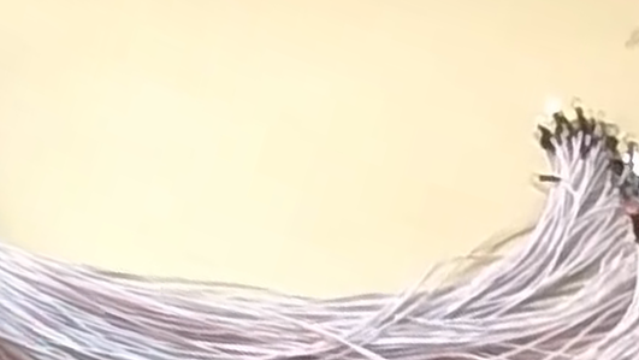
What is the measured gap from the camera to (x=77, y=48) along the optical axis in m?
0.61

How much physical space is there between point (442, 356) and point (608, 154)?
164 millimetres

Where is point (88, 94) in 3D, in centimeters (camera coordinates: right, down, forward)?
(-14.3, -5.2, 59.7)

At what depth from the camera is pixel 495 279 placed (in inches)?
17.90

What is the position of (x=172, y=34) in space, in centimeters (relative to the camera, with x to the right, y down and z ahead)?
(-9.6, -9.5, 62.7)

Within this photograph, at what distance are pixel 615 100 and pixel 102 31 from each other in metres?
0.33

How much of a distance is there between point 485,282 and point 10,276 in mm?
226

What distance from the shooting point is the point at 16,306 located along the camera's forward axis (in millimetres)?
430

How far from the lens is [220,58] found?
0.63 m

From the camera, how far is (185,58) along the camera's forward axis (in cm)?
62.3

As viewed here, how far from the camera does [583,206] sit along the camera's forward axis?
1.600 ft

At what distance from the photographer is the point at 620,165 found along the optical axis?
0.51m

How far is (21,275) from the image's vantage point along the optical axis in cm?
44.5

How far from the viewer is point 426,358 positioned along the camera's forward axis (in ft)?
1.41

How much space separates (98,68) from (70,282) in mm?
203

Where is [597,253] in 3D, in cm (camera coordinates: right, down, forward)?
(14.3, 3.8, 46.7)

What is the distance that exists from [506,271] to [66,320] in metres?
0.21

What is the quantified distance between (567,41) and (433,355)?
0.941ft
